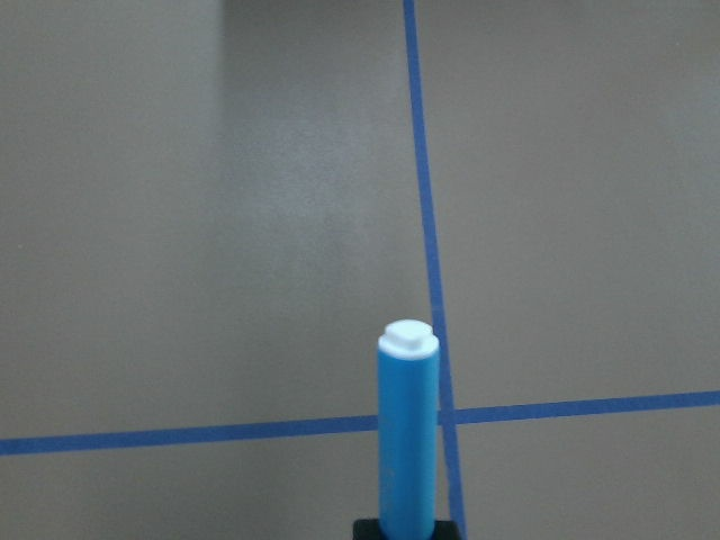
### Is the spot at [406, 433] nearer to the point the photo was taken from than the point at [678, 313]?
Yes.

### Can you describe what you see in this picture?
A blue cylindrical object with a white top stands out against a plain grey-brown surface crossed by two blue lines.

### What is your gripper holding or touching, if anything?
A blue cylinder with a white top

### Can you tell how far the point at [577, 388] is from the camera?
37.9 centimetres.

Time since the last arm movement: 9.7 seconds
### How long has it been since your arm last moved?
9.7 seconds

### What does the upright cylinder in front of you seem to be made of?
Probably plastic

